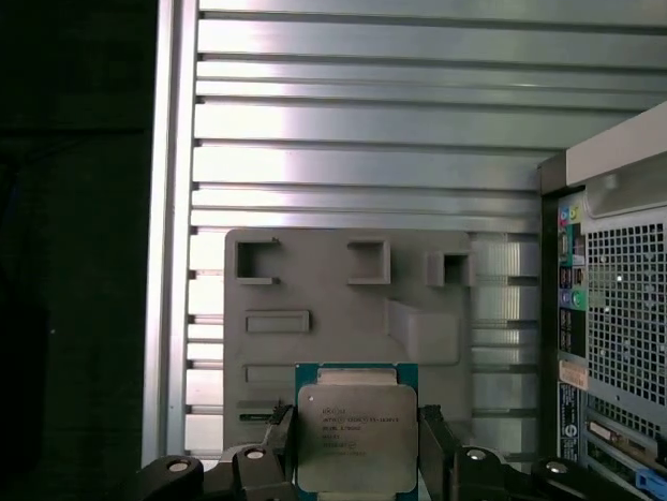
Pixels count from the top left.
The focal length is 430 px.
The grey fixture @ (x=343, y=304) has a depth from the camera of 14.7 inches.
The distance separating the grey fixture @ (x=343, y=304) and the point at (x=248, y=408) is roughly 4.7 inches.
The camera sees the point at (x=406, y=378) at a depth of 6.5 inches.
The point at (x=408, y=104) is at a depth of 15.4 inches.
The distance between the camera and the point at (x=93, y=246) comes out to 47.0 inches.
